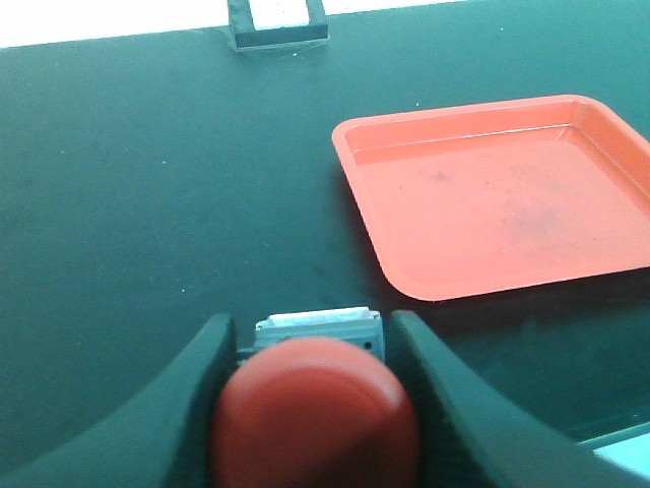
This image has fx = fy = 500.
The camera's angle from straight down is 43 degrees.
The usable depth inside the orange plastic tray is 1.1 inches.
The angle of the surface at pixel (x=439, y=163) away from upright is 90 degrees.
